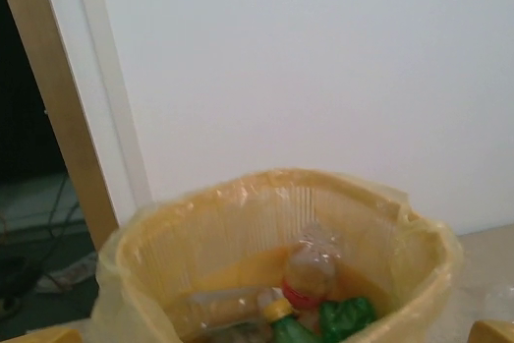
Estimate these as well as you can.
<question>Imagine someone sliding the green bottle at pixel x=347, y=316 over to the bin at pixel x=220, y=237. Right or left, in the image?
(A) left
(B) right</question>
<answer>(A)</answer>
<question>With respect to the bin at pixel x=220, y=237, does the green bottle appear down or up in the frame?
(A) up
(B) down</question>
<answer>(B)</answer>
